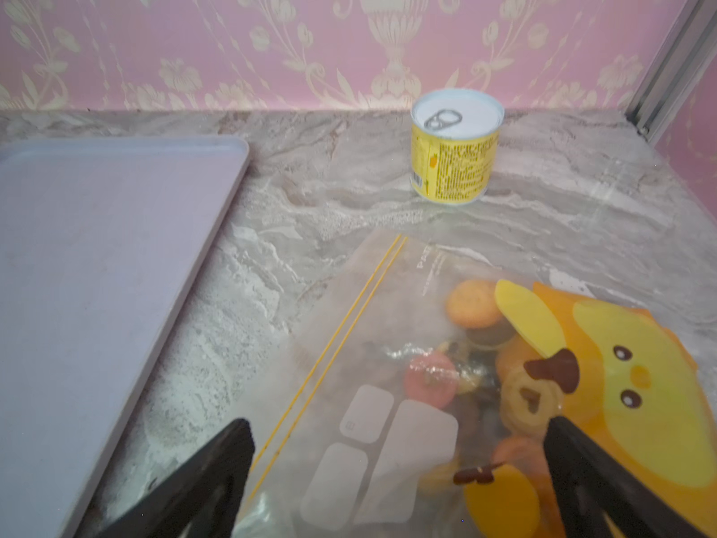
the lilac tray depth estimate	0.263 m
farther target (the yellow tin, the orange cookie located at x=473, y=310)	the yellow tin
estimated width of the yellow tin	0.068 m
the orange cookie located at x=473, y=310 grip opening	0.032 m
